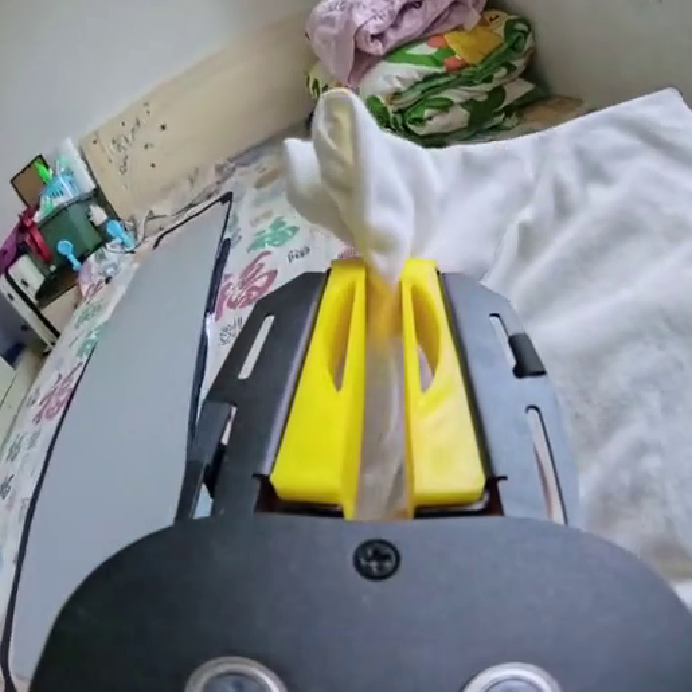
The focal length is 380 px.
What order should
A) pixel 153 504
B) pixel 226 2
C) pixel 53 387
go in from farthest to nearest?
1. pixel 226 2
2. pixel 53 387
3. pixel 153 504

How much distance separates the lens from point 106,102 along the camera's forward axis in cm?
396.2

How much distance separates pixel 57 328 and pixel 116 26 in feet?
13.637

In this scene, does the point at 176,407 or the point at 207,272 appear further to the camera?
the point at 207,272

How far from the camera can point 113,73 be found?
3.739 metres

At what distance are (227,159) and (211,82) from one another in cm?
107.0

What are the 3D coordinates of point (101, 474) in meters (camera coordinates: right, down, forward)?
(-1.005, 0.560, 1.376)

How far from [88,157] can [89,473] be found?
16.511ft

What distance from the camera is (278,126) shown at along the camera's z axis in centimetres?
450.5

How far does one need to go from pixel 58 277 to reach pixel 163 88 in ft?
9.756

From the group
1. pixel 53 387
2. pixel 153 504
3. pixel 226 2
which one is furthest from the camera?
pixel 226 2

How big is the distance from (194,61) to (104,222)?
8.263 ft

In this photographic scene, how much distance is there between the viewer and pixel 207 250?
8.558ft

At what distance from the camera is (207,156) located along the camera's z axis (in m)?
4.603

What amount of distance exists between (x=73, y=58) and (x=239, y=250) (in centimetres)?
454.3

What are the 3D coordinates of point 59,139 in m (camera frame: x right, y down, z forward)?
(-4.236, -2.722, 4.090)

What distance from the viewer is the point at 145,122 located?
4229 millimetres

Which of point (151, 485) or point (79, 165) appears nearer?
point (151, 485)

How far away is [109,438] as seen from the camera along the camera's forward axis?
59.93 inches

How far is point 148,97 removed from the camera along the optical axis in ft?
13.242

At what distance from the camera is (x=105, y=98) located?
3924 mm

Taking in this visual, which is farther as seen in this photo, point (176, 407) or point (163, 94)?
point (163, 94)

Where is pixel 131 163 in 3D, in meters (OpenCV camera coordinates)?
(-3.099, -2.418, 4.502)
